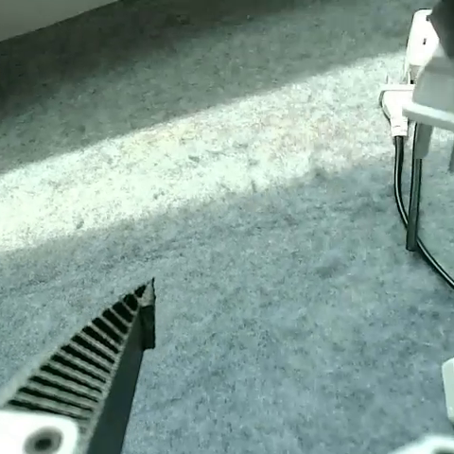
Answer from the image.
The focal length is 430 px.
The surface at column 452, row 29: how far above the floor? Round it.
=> Its height is 0.16 metres.
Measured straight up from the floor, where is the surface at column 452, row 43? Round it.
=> It's 0.15 metres up.
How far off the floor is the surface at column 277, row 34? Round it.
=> Its height is 0.00 metres.
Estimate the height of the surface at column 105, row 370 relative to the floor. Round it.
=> Its height is 0.16 metres.
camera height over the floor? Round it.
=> It's 0.25 metres up.
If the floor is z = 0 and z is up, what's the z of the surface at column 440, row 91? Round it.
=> Its height is 0.14 metres.
